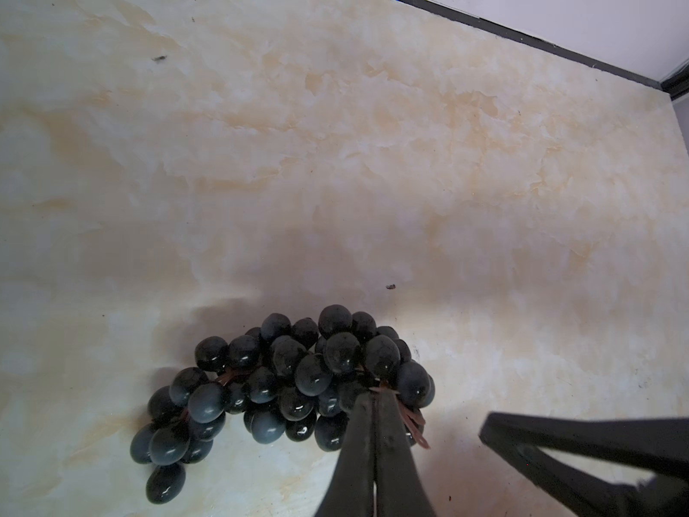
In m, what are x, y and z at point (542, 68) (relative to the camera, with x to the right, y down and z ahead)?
(0.267, -0.238, 0.353)

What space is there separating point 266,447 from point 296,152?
20.2 cm

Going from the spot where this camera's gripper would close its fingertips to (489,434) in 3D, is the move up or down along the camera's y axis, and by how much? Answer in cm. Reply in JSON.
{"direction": "down", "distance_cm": 2.0}

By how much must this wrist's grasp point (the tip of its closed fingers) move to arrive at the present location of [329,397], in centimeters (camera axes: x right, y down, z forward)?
(-1.5, 1.6, 4.8)

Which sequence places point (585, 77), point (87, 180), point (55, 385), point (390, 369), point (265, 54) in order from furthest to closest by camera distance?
point (585, 77) > point (265, 54) > point (87, 180) > point (55, 385) > point (390, 369)

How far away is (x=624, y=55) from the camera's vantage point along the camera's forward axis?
0.419 m

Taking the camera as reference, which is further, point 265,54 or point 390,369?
point 265,54

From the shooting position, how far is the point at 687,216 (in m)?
0.388

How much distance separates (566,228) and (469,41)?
0.778 feet

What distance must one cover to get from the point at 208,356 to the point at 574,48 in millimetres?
610

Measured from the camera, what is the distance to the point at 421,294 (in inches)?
9.77

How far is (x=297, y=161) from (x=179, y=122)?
0.086 m

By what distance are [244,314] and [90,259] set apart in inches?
3.72

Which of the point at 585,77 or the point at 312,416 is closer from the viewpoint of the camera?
the point at 312,416

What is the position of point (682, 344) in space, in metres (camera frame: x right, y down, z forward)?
(0.434, 0.104, 0.332)

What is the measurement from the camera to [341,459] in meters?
0.072

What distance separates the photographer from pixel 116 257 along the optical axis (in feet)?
0.647

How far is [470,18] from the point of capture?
0.350 metres

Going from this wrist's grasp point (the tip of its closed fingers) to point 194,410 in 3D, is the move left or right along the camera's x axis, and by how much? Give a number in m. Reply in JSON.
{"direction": "left", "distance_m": 0.082}

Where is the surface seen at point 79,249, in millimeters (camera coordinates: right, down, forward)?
(-160, -6, 193)

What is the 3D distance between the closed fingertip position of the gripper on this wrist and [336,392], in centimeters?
5.1

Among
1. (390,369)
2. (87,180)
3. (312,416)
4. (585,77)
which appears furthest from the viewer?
(585,77)

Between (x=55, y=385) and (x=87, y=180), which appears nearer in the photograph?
(x=55, y=385)

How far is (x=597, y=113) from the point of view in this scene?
1.212 ft

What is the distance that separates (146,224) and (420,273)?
0.676ft

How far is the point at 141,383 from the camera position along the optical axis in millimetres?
190

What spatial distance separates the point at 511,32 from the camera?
368 mm
